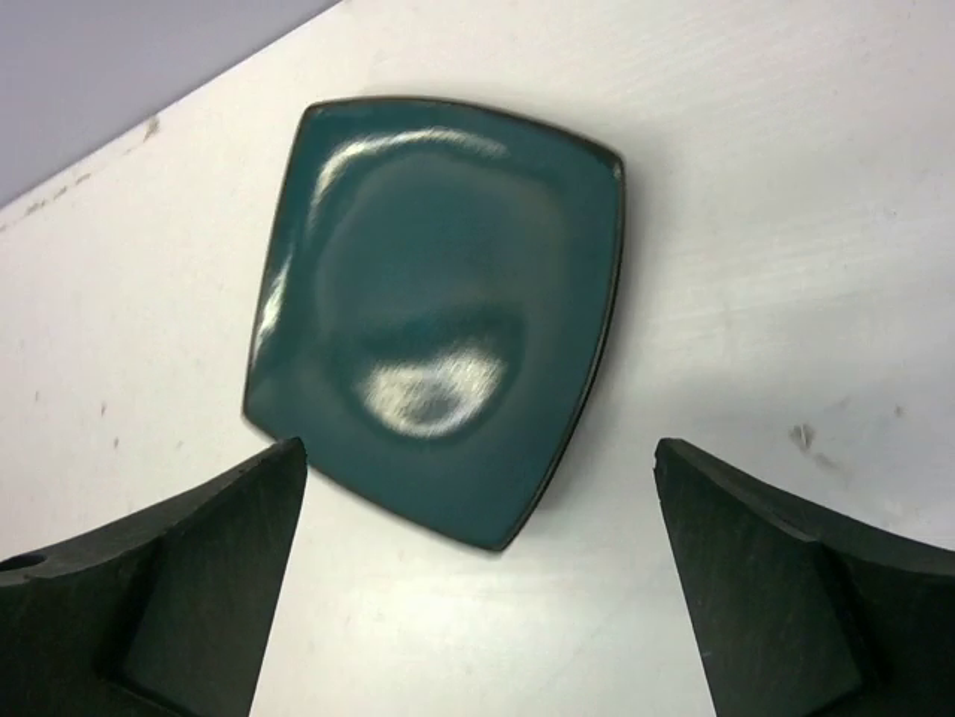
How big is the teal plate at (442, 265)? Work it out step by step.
Actual size ≈ 17.6 cm
Edges: (383, 505), (482, 108)
Apparent size = √((482 − 383)² + (505 − 108)²) = 409 px
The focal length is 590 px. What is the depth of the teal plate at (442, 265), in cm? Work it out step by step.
Distance from the camera = focal length × actual size / apparent size = 590 × 17.6 / 409 = 25.4 cm
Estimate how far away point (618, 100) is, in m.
0.24
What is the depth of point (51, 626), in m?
0.06
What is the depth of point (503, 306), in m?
0.24
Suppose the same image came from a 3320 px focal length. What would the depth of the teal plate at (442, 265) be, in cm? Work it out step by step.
Distance from the camera = focal length × actual size / apparent size = 3320 × 17.6 / 409 = 142.9 cm
